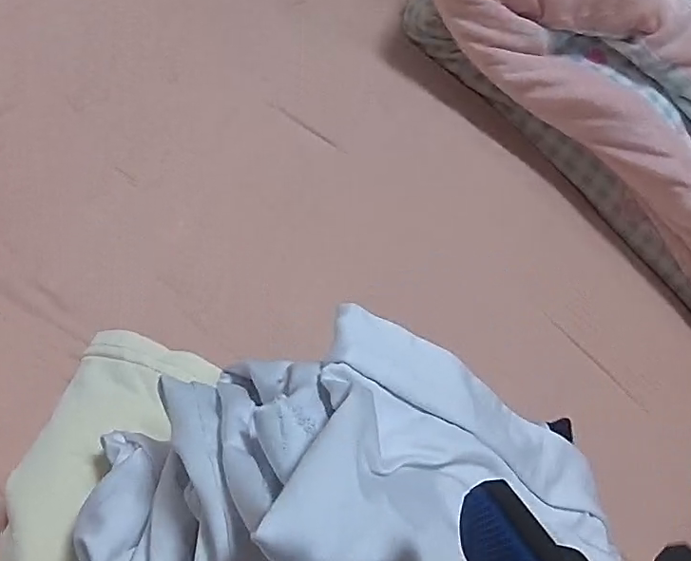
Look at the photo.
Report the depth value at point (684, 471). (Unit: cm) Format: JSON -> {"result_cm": 53.5}
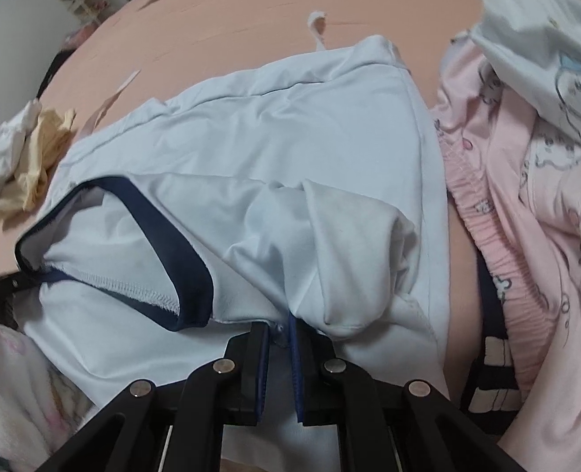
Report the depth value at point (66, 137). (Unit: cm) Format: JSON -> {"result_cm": 30.0}
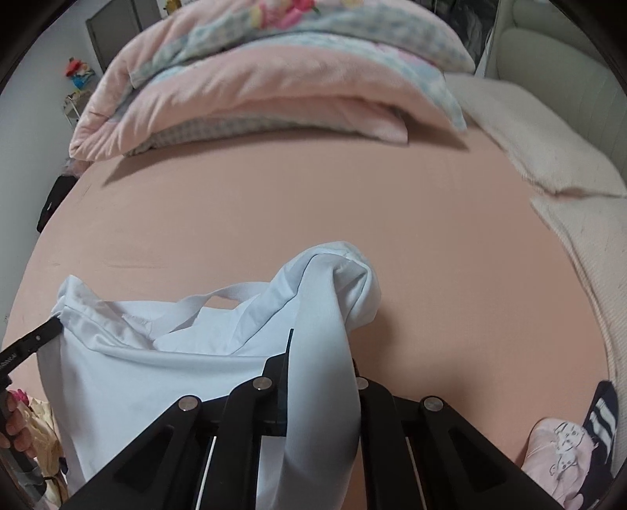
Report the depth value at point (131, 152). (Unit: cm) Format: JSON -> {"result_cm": 53.9}
